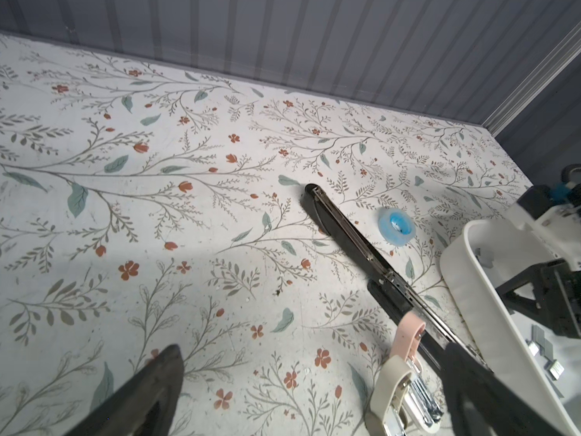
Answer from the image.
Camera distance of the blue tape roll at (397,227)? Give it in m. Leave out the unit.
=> 0.392
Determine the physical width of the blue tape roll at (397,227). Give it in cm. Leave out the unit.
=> 5.3
